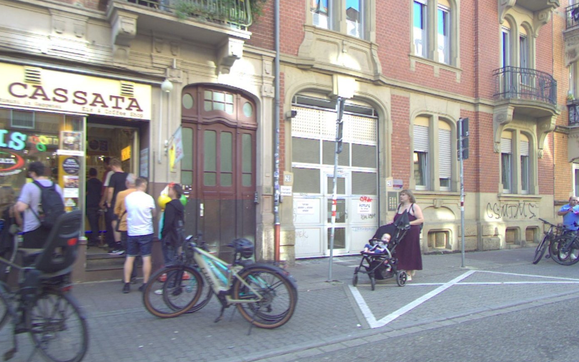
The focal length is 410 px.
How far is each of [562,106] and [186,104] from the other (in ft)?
48.9

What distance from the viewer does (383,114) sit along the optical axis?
11.1m

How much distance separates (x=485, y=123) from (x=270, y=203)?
27.3 ft

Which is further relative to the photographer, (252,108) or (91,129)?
(91,129)

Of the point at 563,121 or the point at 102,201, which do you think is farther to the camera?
the point at 563,121

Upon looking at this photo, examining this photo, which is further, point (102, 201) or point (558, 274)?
point (558, 274)

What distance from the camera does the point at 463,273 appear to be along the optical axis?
27.5 ft

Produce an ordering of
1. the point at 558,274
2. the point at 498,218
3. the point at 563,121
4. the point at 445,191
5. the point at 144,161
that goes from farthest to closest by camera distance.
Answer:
1. the point at 563,121
2. the point at 498,218
3. the point at 445,191
4. the point at 558,274
5. the point at 144,161

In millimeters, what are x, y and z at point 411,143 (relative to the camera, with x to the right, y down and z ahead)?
(3400, -1004, 11946)

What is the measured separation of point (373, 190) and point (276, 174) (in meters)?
3.35

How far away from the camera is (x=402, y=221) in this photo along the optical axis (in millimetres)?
7417

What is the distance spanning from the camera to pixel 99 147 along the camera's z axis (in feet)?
38.3

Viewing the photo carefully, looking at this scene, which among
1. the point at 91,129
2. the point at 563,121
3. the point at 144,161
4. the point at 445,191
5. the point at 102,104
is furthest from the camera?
the point at 563,121

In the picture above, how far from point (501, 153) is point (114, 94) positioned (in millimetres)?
12787

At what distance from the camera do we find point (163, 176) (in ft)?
24.7

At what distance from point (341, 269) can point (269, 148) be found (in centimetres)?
290

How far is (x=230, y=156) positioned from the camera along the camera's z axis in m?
8.59

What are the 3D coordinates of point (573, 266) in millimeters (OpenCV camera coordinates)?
(6350, 1848, 9701)

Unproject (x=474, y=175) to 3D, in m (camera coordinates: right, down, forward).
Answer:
(5.67, -0.16, 13.22)

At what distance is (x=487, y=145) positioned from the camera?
13.6 m

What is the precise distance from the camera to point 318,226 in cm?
998

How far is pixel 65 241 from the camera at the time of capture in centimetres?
309

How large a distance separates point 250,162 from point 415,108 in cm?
542
